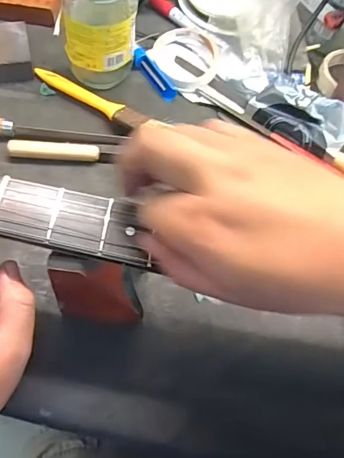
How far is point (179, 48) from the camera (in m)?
0.489
